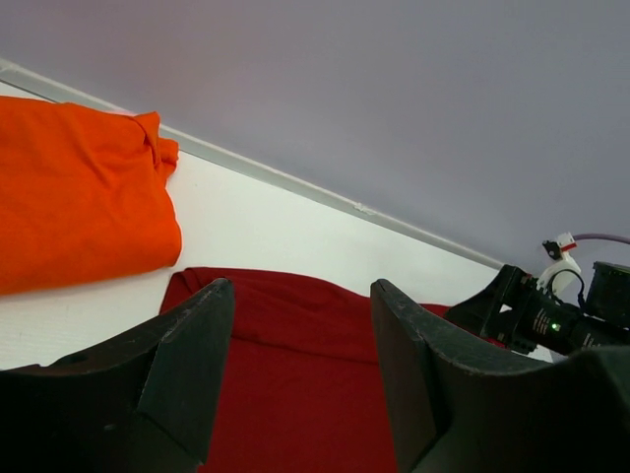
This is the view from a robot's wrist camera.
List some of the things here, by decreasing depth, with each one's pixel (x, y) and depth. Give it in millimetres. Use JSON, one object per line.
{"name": "dark red cloth", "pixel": [302, 391], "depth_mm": 465}
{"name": "orange cloth", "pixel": [84, 197], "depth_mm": 373}

